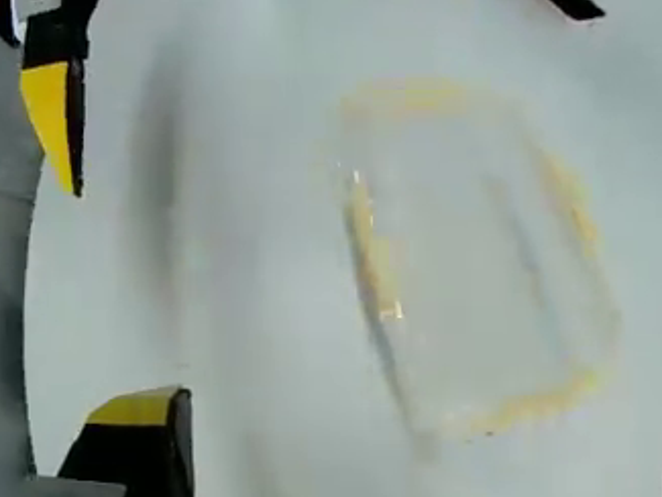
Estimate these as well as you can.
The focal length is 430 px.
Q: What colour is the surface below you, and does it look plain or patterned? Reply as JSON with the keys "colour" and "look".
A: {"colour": "pale grey-white", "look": "plain"}
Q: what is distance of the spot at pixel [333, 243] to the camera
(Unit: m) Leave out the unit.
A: 0.270
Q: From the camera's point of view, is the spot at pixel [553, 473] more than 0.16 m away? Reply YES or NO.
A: YES
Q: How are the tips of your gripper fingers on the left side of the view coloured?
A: They are marked with yellow and black sections.
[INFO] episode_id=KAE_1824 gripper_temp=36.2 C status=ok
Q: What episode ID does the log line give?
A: KAE_1824
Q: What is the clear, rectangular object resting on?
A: A pale, plain surface
